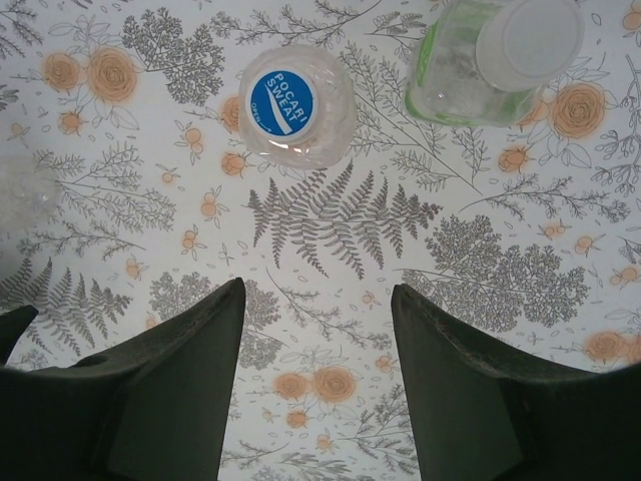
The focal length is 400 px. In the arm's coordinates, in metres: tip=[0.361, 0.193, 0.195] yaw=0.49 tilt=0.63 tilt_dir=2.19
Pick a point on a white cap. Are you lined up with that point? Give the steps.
White cap: at (533, 39)
Where the gripper would land if lowered vertically: (341, 208)
Error right in the image: about 0.075 m
Error up in the image: about 0.090 m
Image right, in the arm's axes = (cos(yaw), sin(yaw)) = (cos(0.49), sin(0.49)) = (0.882, 0.471)
Image up, in the arm's axes = (-sin(yaw), cos(yaw)) = (-0.471, 0.882)
Move = error right * image right + error up * image up = 0.075 * (0.882, 0.471) + 0.090 * (-0.471, 0.882) = (0.024, 0.115) m
New position = tip + move = (0.361, 0.193) + (0.024, 0.115) = (0.385, 0.308) m
Distance to move = sqrt(0.024^2 + 0.115^2) = 0.117 m
Lined up (within 0.02 m)? 0.117 >= 0.02, so no
